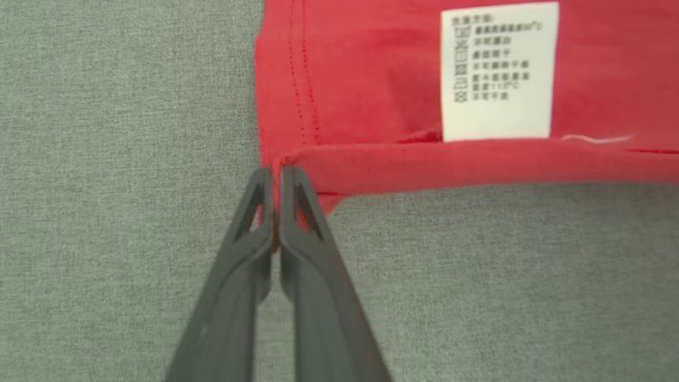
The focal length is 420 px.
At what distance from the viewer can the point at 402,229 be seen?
0.160 metres

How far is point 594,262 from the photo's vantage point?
0.548 feet

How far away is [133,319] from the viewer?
0.481 ft

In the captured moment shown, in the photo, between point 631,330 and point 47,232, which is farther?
point 631,330

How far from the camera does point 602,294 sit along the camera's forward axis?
0.546ft

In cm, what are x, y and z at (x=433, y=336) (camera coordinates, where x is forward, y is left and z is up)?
(15.9, -3.2, -5.0)

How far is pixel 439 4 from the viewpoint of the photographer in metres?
0.171

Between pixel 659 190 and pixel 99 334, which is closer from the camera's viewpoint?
pixel 99 334

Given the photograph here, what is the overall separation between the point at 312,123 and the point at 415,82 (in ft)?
0.141

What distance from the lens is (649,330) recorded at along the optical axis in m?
0.167

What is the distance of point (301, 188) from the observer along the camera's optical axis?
9.5cm

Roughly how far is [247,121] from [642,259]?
0.153 metres

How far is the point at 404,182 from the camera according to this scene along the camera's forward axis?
13.4 centimetres

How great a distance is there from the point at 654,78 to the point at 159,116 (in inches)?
7.49

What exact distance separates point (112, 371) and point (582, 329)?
16.6 centimetres

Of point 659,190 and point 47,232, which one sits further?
point 659,190

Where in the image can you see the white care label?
(497, 71)

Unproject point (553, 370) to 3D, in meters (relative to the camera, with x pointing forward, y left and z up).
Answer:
(0.162, -0.072, -0.061)
